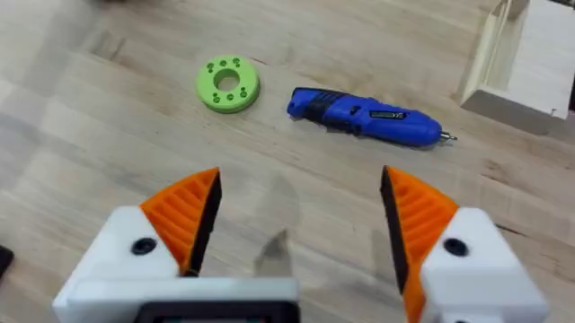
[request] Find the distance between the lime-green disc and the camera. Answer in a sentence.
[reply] The lime-green disc lies at roughly 459 mm from the camera.
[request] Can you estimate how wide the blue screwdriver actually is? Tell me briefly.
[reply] The blue screwdriver is approximately 49 mm in width.
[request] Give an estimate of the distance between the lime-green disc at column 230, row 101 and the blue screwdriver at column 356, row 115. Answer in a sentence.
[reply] The distance separating the lime-green disc at column 230, row 101 and the blue screwdriver at column 356, row 115 is roughly 174 mm.
